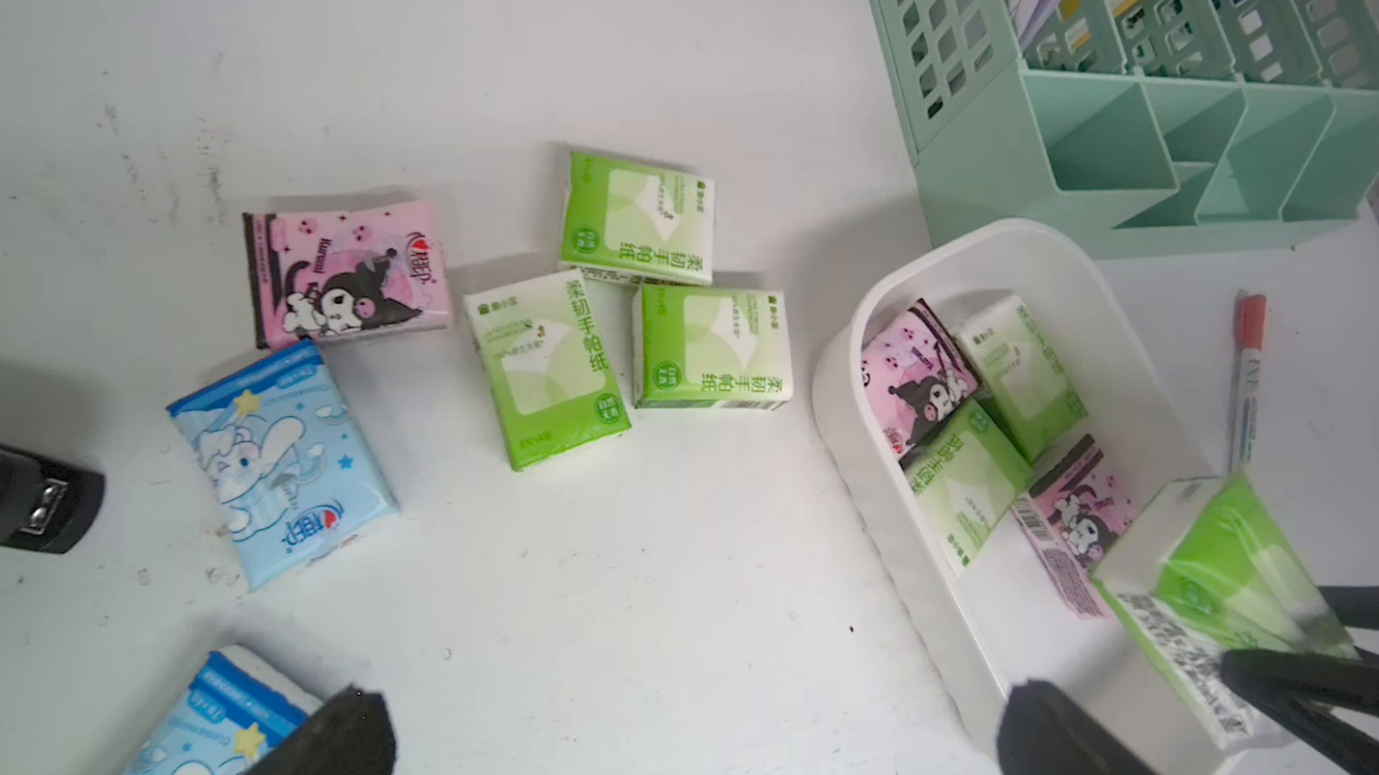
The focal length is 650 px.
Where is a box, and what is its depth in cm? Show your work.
Location: (708, 334)
Edges: (633, 345), (789, 347)
Size in pixels = √((789 − 633)² + (347 − 345)²) = 156 px
Physical size ≈ 7.4 cm
Depth = focal length × physical size / size in pixels = 650 × 7.4 / 156 = 30.8 cm
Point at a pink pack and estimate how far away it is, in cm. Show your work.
Location: (348, 273)
Edges: (341, 212), (355, 335)
Size in pixels = √((355 − 341)² + (335 − 212)²) = 124 px
Physical size ≈ 4.9 cm
Depth = focal length × physical size / size in pixels = 650 × 4.9 / 124 = 25.7 cm
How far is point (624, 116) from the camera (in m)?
0.357
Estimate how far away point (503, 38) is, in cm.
34.9
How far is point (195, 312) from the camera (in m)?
0.274
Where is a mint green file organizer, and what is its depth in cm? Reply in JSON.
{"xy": [1204, 121], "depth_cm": 38.9}
